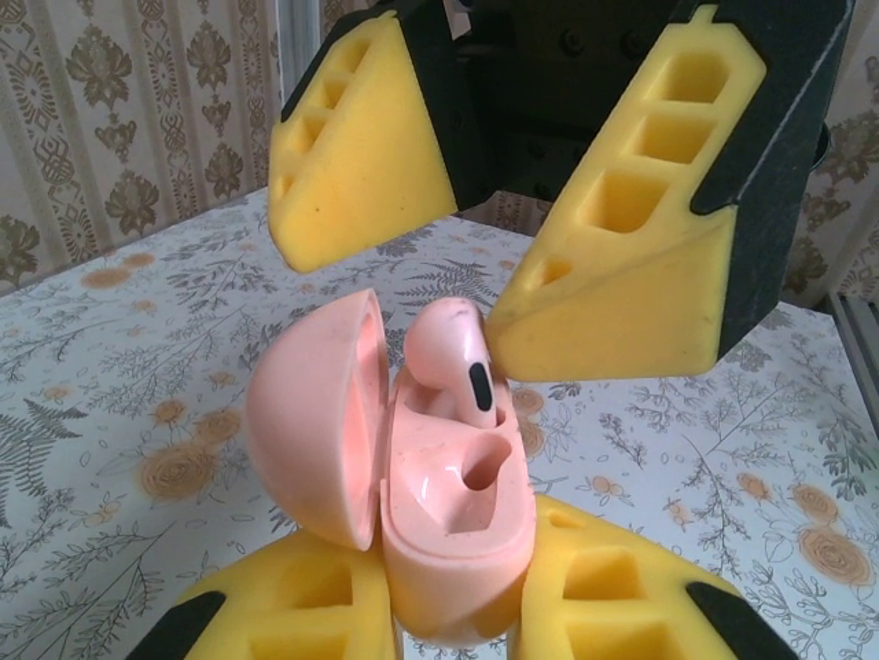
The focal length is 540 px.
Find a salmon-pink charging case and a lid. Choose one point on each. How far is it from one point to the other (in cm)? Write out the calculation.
Salmon-pink charging case: pixel (352, 454), depth ≈ 6.2 cm
Lid: pixel (316, 404), depth ≈ 6.2 cm
Difference across the image ≈ 0.7 cm
Depth difference = 6.2 - 6.2 = 0.0 cm
Total distance = √(difference across the image² + depth difference²) = √(0.7² + 0.0²) = 0.7 cm
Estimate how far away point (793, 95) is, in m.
0.07
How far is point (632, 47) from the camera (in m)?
0.12
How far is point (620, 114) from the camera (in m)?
0.09
